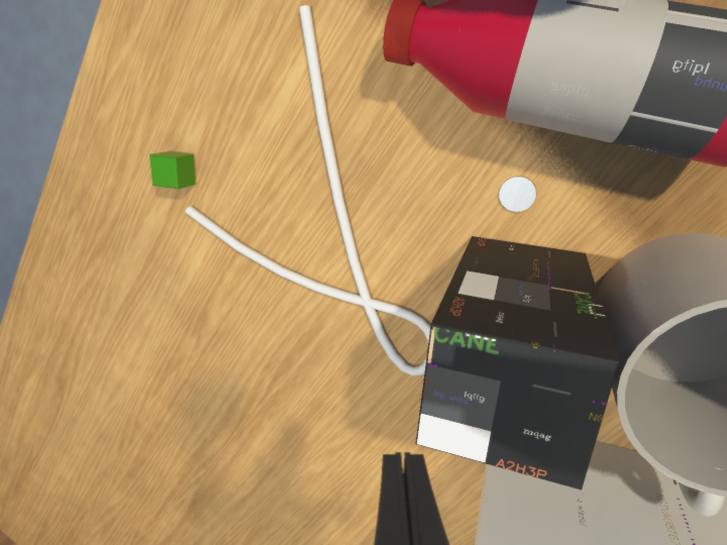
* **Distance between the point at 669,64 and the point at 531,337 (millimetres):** 122
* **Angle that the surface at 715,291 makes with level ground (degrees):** 90
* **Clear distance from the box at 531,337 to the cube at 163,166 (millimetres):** 199
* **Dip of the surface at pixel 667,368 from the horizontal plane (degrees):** 0
